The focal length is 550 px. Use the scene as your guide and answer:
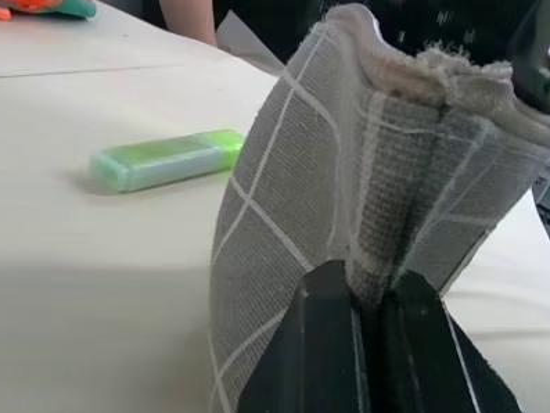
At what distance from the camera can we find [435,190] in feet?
0.23

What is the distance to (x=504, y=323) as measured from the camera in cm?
28.6

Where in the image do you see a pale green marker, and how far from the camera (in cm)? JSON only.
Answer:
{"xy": [166, 158], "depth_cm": 28.3}

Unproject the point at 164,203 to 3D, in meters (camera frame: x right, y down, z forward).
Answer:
(-0.054, -0.001, 0.277)

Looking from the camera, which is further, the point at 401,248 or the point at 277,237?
the point at 277,237

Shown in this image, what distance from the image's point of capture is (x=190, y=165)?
29.8 centimetres

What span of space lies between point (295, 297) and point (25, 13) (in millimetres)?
547

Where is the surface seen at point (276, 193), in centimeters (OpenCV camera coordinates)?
(0.0, -0.3, 12.9)

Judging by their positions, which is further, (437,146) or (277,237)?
(277,237)

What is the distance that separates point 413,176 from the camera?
7.0cm

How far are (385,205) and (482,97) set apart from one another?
18mm

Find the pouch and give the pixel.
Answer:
(345, 175)

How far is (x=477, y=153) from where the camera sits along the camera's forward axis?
72mm

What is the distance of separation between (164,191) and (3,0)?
0.922 ft

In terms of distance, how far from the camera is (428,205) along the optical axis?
0.235ft

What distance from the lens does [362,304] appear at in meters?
0.07

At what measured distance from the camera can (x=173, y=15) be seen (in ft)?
3.21

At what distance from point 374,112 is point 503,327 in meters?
0.25
